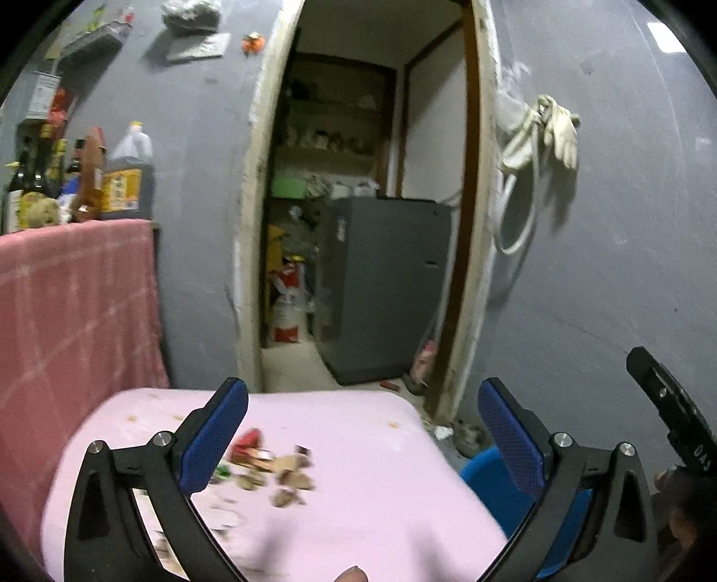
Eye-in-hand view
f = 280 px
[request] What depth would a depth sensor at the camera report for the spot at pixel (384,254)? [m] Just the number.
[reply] 1.119
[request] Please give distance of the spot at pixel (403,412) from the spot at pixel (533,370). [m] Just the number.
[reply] 0.636
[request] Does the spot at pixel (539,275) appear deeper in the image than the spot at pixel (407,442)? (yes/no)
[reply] yes
